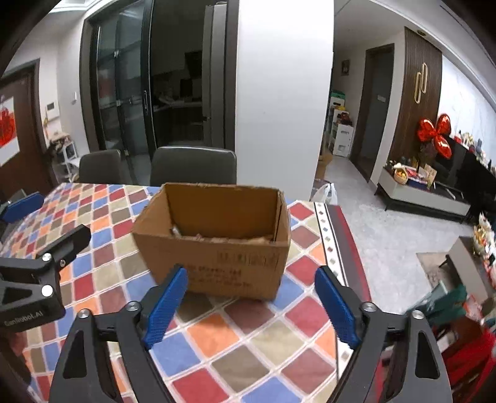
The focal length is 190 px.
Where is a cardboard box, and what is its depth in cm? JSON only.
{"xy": [229, 262], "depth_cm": 25.6}
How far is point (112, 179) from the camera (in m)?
0.725
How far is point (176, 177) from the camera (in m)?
0.690
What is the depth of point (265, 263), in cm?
25.3
